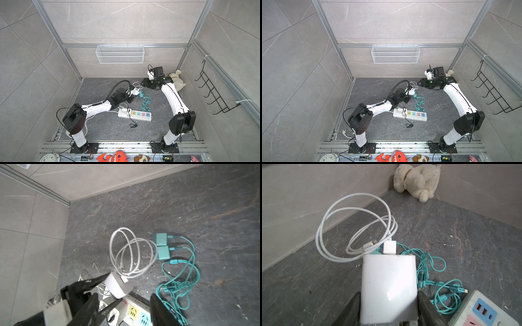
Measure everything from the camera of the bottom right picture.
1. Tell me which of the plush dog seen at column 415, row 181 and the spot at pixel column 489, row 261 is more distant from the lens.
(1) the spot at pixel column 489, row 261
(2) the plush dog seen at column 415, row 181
(2)
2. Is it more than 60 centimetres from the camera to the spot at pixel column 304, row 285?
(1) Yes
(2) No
(2)
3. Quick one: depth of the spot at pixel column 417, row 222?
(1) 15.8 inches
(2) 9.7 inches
(1)
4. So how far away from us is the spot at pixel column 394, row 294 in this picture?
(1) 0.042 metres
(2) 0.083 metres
(2)
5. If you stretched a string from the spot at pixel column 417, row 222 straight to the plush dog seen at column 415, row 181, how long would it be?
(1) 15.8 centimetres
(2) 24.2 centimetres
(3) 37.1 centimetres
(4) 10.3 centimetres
(1)
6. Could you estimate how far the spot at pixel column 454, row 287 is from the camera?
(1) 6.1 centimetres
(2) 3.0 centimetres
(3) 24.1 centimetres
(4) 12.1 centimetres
(3)
